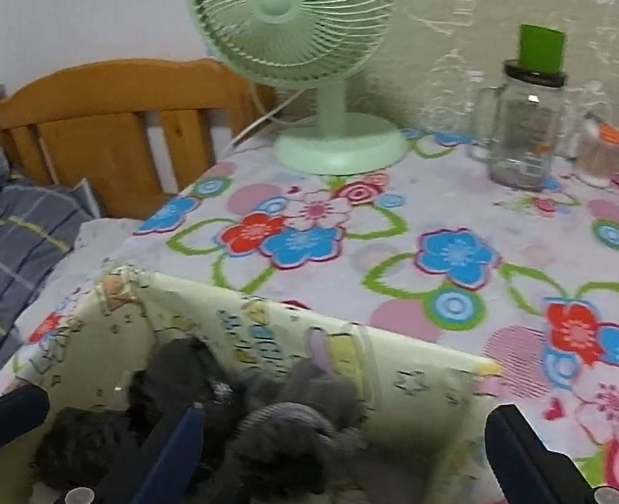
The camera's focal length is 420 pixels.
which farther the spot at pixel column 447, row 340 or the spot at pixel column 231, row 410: the spot at pixel column 447, row 340
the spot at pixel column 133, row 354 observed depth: 0.221 m
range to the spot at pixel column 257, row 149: 0.573 m
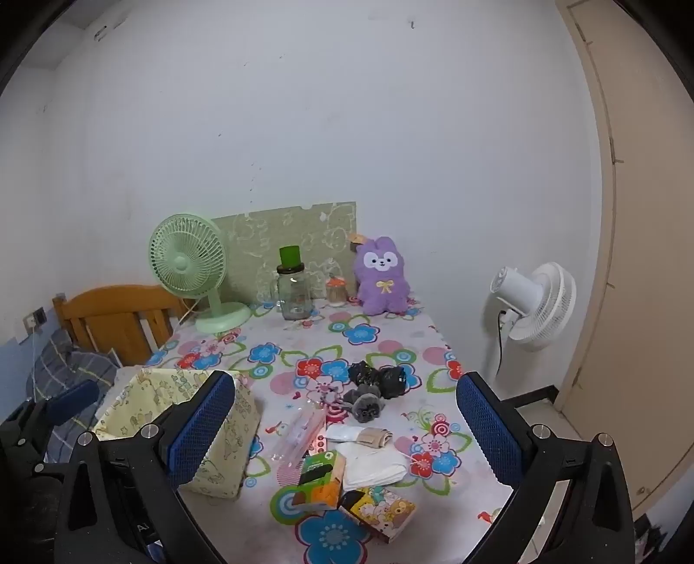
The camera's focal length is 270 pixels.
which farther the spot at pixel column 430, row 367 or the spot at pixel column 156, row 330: the spot at pixel column 156, row 330
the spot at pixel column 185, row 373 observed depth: 0.338 m
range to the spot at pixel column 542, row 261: 0.805 m
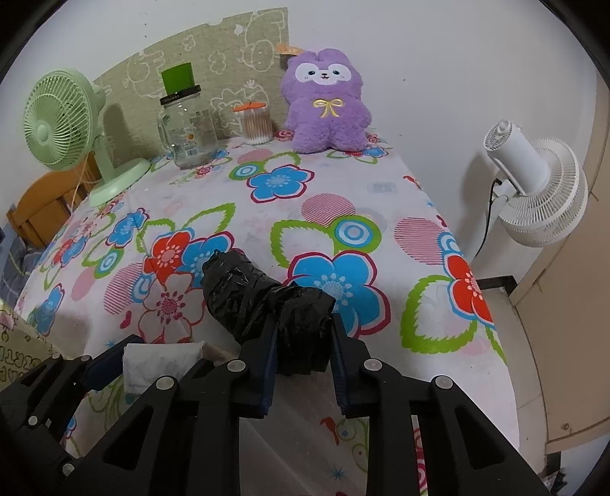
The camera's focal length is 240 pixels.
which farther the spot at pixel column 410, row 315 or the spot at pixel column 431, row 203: the spot at pixel column 431, row 203
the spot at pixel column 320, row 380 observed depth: 0.125 m
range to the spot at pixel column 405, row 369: 0.123 m
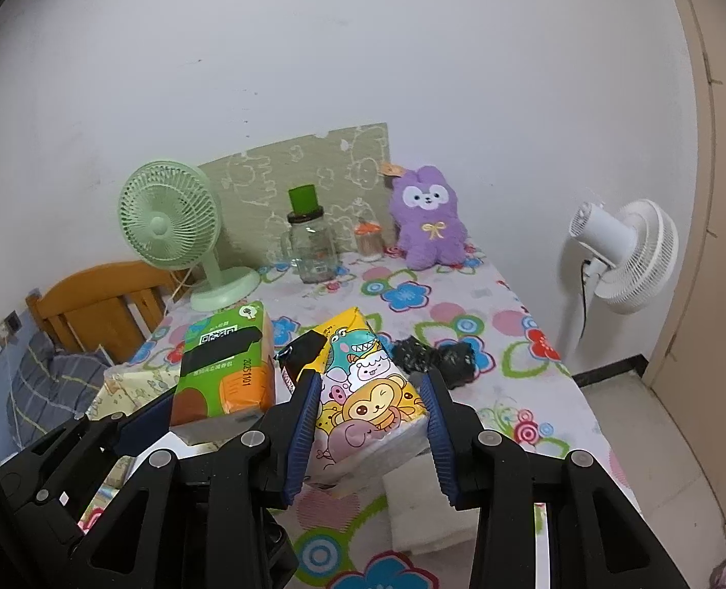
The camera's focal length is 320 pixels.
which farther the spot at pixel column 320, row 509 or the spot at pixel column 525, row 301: the spot at pixel column 525, row 301
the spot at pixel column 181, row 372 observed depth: 0.139 m
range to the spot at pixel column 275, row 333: 0.495 m
